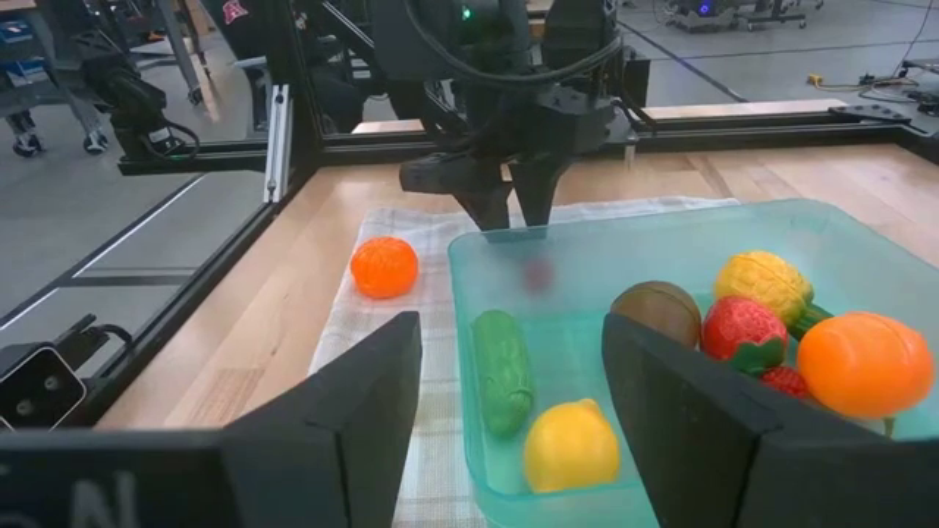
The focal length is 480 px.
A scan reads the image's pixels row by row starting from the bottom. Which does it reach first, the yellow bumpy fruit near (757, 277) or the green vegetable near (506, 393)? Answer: the green vegetable
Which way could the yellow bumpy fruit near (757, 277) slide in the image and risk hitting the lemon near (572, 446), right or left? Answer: left
